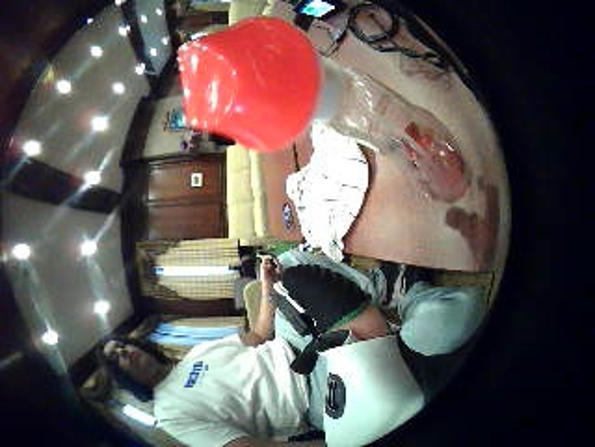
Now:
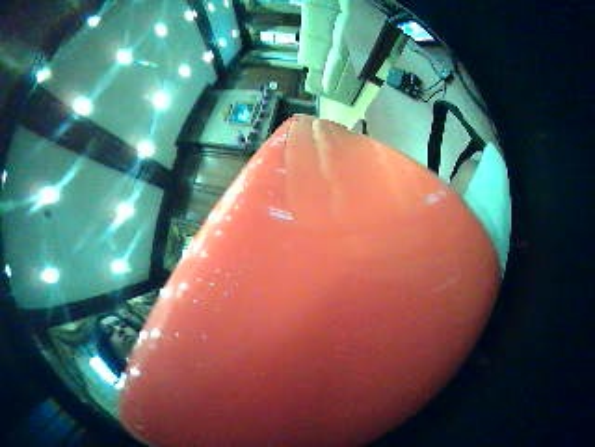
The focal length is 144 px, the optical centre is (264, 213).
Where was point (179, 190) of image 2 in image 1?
[134, 212]
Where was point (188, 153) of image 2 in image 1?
[135, 171]
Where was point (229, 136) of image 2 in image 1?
[172, 144]
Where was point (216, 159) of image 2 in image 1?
[164, 170]
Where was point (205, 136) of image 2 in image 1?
[148, 150]
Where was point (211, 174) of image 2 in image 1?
[162, 186]
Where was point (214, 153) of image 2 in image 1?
[161, 165]
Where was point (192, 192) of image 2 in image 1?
[148, 210]
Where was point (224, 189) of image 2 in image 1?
[179, 198]
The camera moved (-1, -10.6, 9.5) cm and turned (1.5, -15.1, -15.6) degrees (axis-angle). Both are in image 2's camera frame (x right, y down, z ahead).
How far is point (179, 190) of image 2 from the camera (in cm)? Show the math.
Match in image 1: (134, 212)
Lens distortion: too large to triangulate
Estimated depth ≈ 406.5 cm
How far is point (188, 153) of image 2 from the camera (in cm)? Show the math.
Match in image 1: (135, 171)
Lens distortion: too large to triangulate
Estimated depth ≈ 415.1 cm
